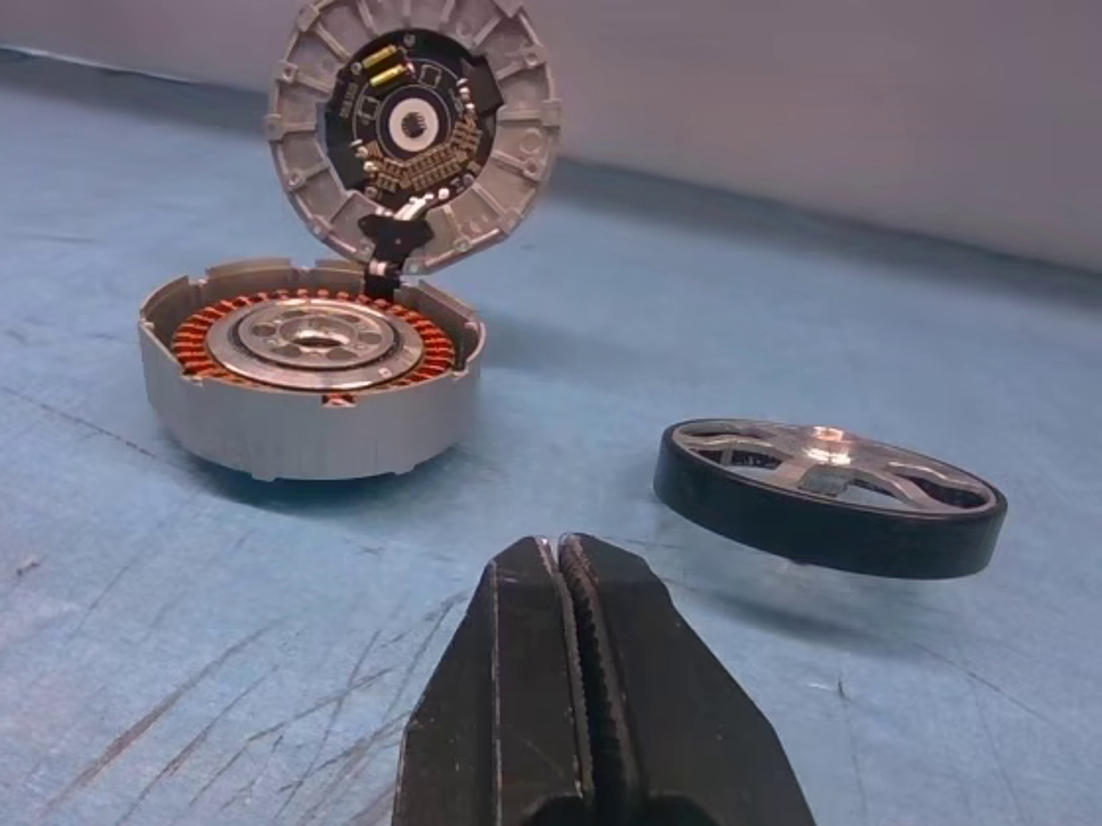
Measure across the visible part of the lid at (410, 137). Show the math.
True span: about 8.9 cm
Edge pixels: (268, 137), (557, 137)
Apparent span = 557 - 268 = 289 px
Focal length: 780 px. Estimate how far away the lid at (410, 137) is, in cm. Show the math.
Depth = focal length * true span / apparent span = 780 * 8.9 / 289 = 24.0 cm
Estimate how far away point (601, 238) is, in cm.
42.2
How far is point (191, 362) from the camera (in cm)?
19.8
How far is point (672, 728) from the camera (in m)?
0.065
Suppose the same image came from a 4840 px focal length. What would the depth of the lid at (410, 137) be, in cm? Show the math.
Depth = focal length * true span / apparent span = 4840 * 8.9 / 289 = 149.1 cm
